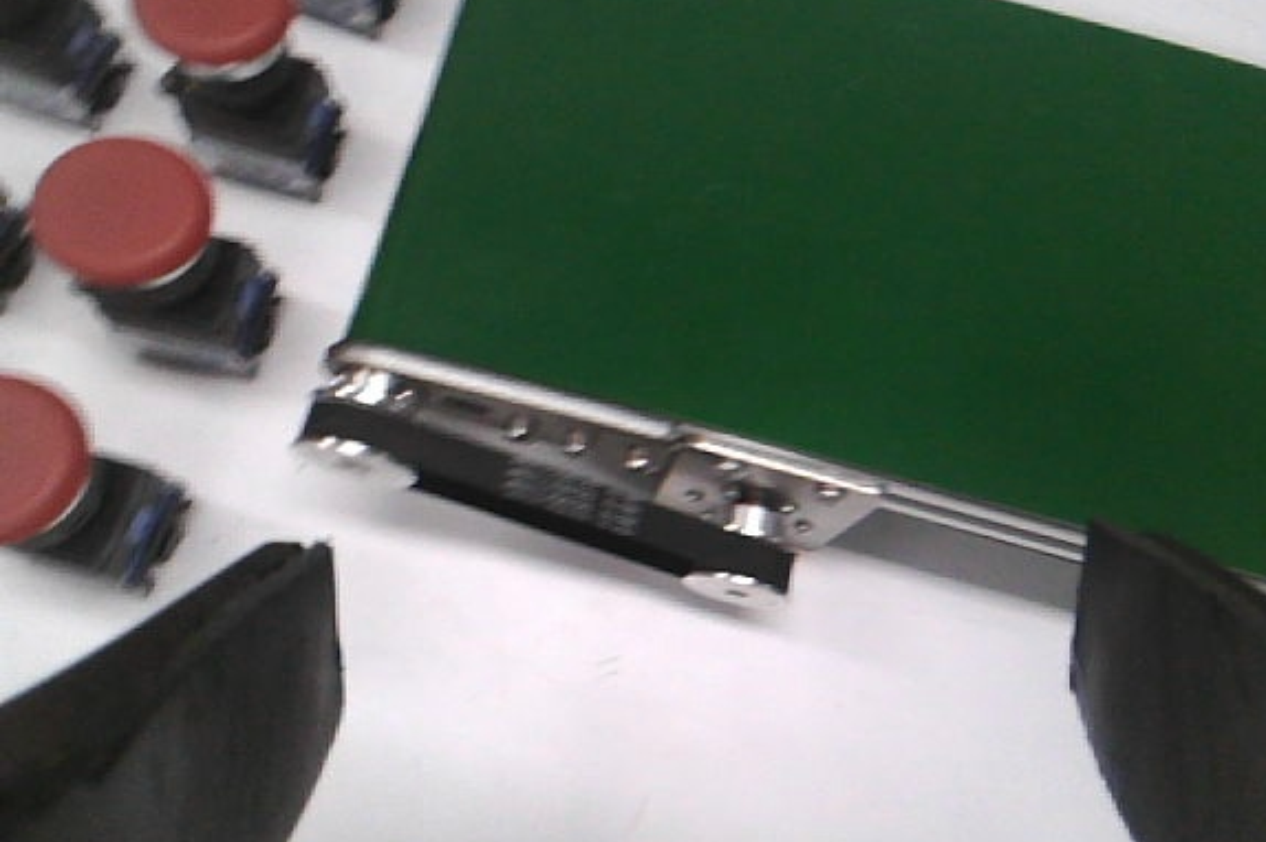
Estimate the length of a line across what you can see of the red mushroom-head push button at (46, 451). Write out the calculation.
Actual size ~ 3.0 cm
Edge pixels: (46, 389), (46, 530)
Size in the image = 530 - 389 = 141 px
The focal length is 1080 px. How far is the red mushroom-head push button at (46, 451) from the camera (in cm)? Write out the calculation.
Distance = focal length * actual size / size in the image = 1080 * 3.0 / 141 = 23.0 cm
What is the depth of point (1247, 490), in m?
0.269
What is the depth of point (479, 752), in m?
0.286
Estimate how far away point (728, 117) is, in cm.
28.5
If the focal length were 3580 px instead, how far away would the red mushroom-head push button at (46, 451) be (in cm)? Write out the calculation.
Distance = focal length * actual size / size in the image = 3580 * 3.0 / 141 = 76.2 cm
